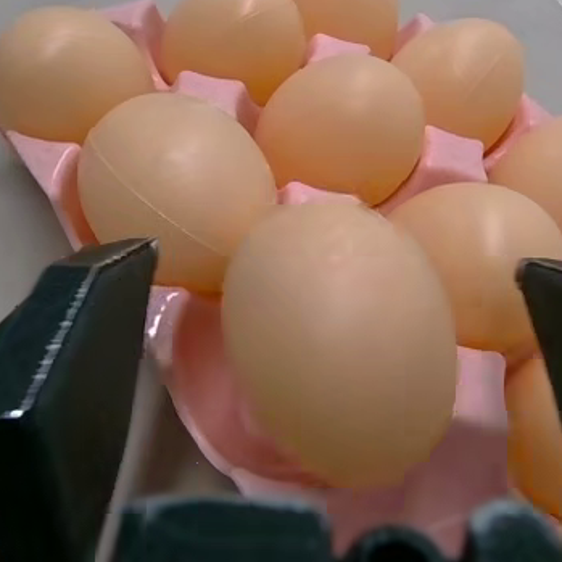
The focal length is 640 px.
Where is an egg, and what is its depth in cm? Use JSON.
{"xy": [338, 327], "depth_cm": 8.3}
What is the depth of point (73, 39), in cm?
13.4
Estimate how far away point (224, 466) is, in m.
0.106
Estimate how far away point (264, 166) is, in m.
0.119
